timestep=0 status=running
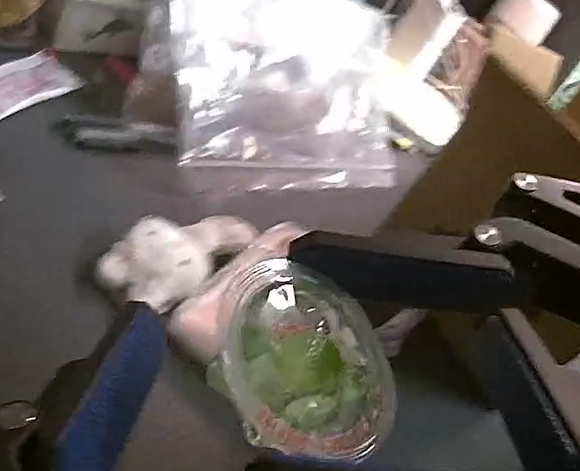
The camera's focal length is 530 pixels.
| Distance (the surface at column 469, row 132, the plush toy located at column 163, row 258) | 0.191m |
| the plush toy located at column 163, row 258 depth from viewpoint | 0.250m |
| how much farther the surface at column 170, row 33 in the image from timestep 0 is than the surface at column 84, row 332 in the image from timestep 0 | 0.088m |
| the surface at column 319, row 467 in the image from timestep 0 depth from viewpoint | 0.087m |
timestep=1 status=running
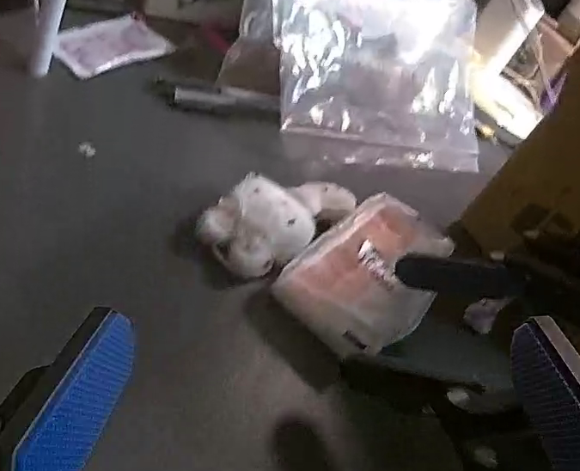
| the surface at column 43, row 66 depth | 0.264m |
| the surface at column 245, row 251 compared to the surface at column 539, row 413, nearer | The surface at column 539, row 413 |
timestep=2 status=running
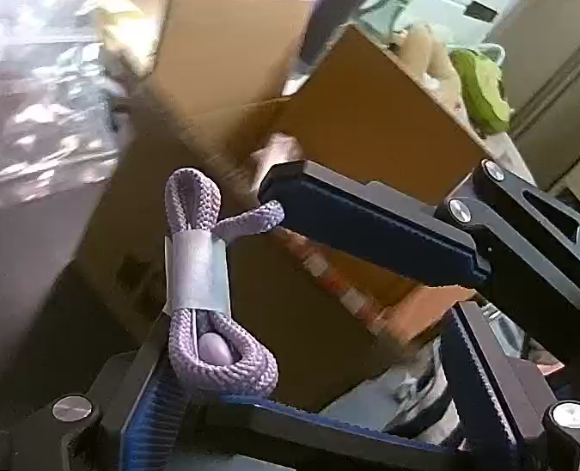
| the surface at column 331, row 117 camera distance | 0.334m |
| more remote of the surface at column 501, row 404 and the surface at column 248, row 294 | The surface at column 248, row 294 |
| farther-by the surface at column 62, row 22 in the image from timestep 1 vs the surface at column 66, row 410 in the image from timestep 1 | 0.221m |
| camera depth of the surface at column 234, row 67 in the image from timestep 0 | 0.339m |
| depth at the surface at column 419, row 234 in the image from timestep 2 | 0.117m |
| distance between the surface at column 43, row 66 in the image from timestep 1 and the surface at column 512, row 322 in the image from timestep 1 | 0.323m |
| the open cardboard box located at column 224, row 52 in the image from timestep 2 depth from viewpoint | 0.261m |
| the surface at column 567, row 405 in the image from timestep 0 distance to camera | 0.082m |
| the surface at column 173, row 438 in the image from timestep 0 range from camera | 0.214m |
